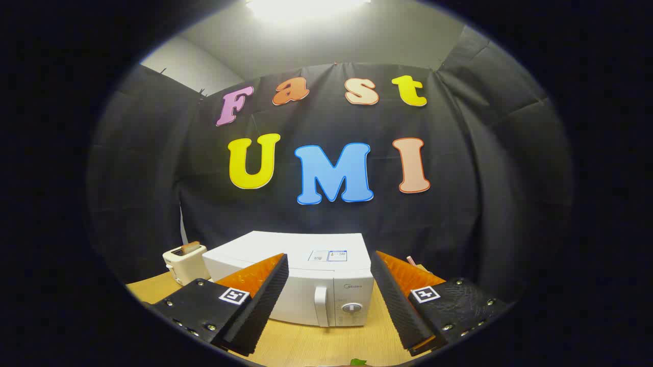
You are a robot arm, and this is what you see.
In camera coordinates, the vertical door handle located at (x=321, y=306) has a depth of 224 millimeters.
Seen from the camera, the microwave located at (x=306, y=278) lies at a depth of 249 millimeters.
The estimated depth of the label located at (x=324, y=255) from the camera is 336 millimeters.
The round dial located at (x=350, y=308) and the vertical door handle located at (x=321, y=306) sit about 67 millimeters from each other.
